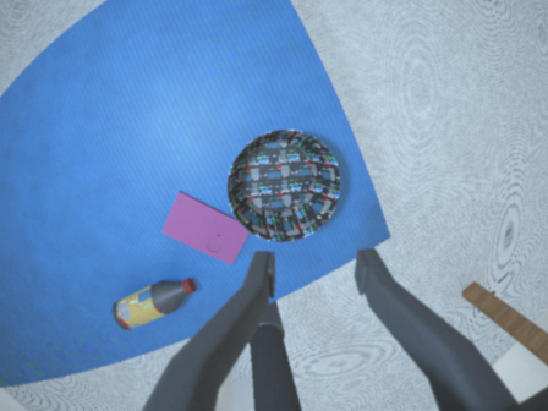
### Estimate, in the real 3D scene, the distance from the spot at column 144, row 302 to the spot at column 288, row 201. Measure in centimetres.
34.1 cm.

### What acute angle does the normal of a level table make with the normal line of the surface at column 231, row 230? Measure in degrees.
0 degrees.

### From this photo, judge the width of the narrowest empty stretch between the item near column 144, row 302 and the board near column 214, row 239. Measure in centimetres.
5.8 cm.

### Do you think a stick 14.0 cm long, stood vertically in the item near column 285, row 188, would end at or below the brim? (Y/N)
N.

